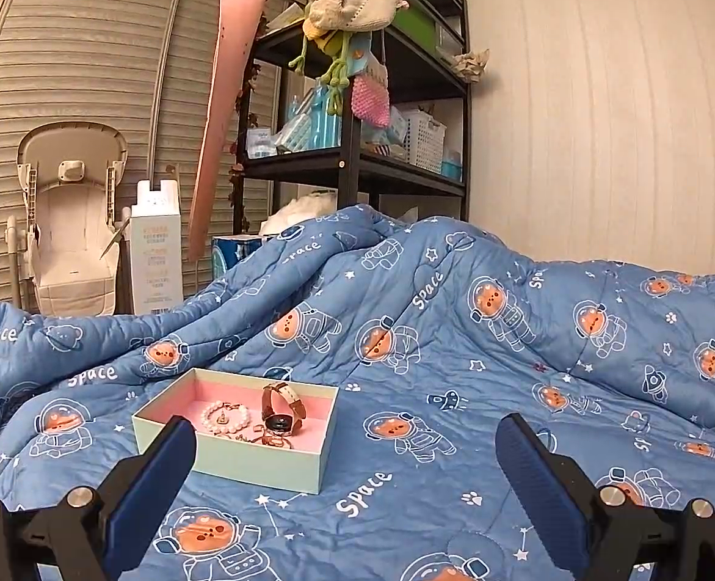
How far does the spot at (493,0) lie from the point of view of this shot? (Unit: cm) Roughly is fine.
about 126cm
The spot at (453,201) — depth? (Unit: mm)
about 1546mm
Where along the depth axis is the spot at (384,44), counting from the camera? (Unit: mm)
about 1012mm
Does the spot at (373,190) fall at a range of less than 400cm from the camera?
yes
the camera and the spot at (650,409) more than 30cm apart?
yes
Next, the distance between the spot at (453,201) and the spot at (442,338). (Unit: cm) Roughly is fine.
about 109cm
